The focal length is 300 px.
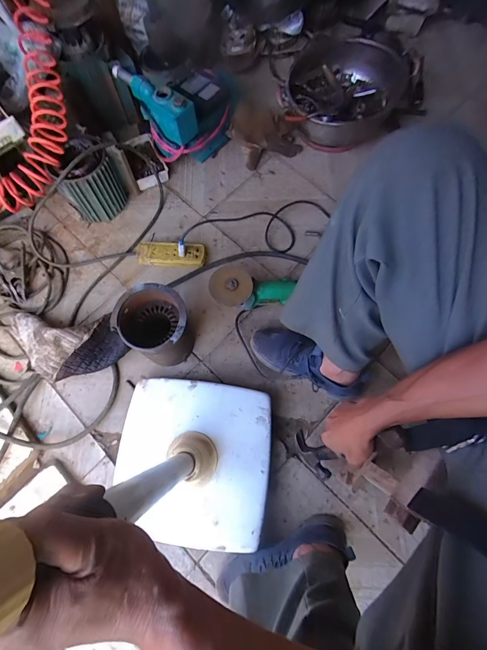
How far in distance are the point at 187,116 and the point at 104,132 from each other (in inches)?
14.81

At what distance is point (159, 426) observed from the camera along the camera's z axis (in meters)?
0.656

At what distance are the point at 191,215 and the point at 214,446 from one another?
64.6 cm

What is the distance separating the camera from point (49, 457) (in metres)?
0.678

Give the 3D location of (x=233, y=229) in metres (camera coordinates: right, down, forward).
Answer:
(-0.034, -0.278, 0.883)

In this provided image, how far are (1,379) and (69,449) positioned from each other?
257 millimetres

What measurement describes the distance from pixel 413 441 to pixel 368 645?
0.810 feet

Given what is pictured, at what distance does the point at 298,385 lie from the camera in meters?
0.745

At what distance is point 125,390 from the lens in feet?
2.384

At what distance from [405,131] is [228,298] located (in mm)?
442

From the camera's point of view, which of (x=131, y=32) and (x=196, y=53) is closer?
(x=131, y=32)

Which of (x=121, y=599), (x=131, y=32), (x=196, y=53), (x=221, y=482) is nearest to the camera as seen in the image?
(x=121, y=599)

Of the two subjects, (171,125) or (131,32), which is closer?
(171,125)

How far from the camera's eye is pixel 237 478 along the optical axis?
619mm

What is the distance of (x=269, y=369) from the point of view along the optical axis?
2.451 ft

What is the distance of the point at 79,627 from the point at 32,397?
702 millimetres

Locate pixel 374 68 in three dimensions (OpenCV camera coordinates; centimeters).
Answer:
(40.4, -80.6, 99.4)

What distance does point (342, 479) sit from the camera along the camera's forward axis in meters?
0.657

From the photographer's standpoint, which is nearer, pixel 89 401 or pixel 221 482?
pixel 221 482

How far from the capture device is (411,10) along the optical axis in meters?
1.122

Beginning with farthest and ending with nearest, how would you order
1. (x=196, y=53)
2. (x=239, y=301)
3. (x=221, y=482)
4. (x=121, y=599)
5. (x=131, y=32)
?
(x=196, y=53) → (x=131, y=32) → (x=239, y=301) → (x=221, y=482) → (x=121, y=599)

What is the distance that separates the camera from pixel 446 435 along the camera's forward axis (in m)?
0.412

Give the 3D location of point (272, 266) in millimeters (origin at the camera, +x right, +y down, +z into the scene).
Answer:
(75, -162, 846)
